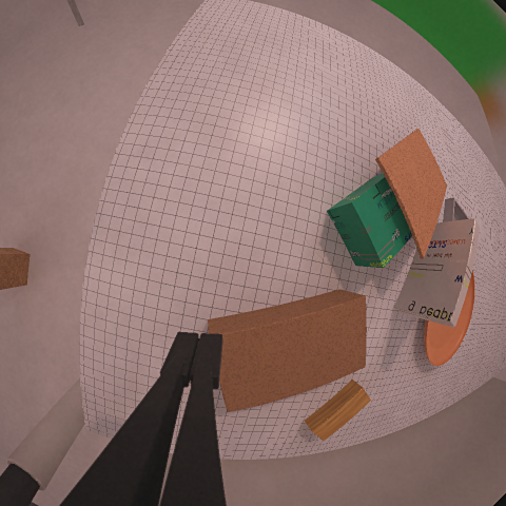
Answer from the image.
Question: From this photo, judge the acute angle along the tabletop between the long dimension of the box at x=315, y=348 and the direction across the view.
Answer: 9 deg

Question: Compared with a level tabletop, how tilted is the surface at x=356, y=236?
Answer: 90 deg

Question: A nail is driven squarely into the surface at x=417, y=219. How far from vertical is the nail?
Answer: 14 deg

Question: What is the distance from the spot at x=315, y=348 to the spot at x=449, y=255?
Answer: 0.183m

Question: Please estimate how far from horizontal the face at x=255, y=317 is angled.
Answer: 90 deg

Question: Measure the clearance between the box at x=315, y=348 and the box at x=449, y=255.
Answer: 0.079m

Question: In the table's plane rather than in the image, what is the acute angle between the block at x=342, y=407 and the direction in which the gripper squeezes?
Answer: 40 deg

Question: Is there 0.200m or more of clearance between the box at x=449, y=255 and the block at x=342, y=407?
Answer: No

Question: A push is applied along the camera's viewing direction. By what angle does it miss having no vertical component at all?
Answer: 78 deg

